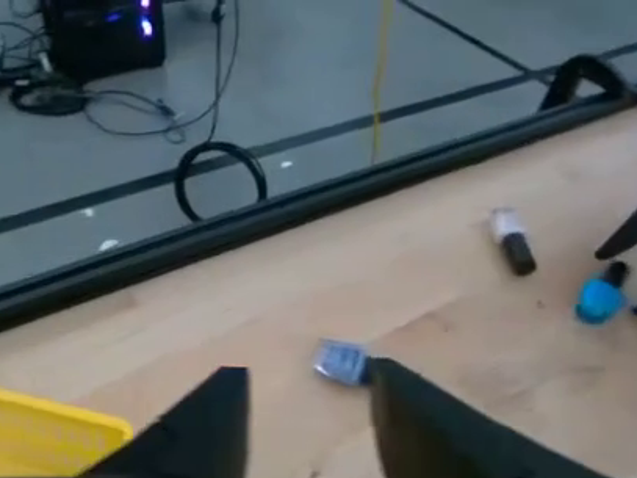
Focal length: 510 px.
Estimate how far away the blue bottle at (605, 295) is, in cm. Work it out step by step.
Actual size ≈ 2.7 cm
Edges: (592, 279), (618, 310)
Size in the image = √((618 - 592)² + (310 - 279)²) = 40 px
Depth = focal length × actual size / size in the image = 510 × 2.7 / 40 = 34.4 cm
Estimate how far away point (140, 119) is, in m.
2.03
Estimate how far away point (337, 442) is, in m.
0.28
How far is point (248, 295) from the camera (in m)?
0.34
